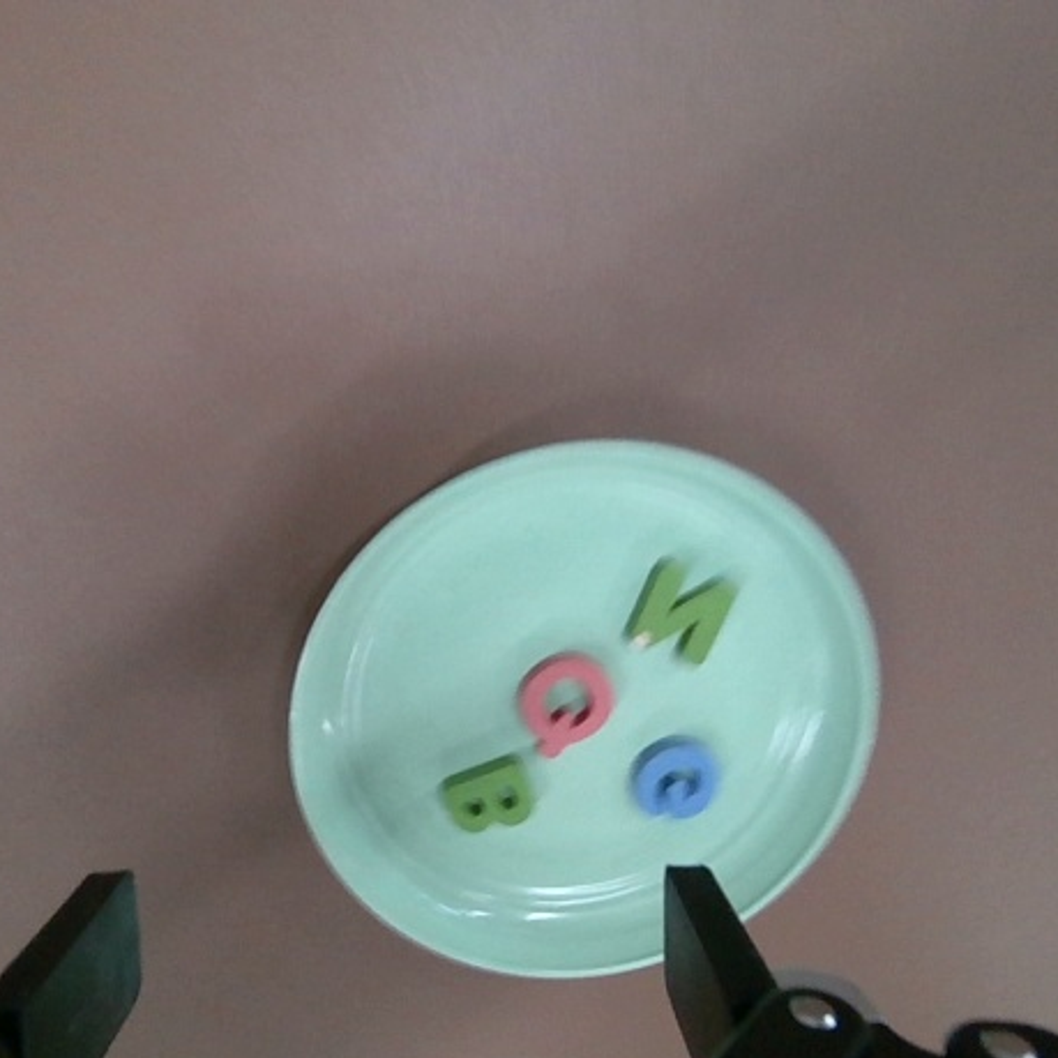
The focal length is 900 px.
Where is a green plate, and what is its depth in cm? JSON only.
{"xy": [517, 565], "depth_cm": 30.5}
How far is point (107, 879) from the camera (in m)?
0.141
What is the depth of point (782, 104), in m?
0.269
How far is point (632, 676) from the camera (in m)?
0.320
